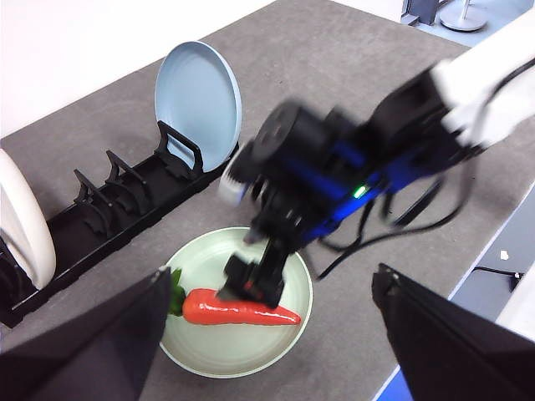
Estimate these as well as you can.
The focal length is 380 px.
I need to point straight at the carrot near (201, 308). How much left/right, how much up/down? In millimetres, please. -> 84 mm left / 203 mm down
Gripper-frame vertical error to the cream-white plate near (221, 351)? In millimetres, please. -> 253 mm down
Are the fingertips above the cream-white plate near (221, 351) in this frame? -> yep
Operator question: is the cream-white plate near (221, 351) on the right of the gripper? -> nope
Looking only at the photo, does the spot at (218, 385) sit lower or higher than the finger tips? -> lower
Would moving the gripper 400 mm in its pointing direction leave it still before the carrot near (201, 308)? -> nope
